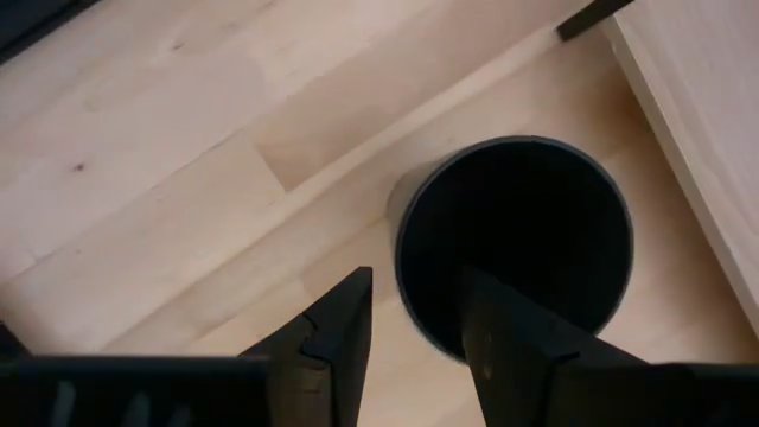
the matte black handleless tumbler depth - 16.2 centimeters
in-plane offset from the gripper's centerline to the matte black handleless tumbler - right: 5.4 centimeters, up: 0.4 centimeters
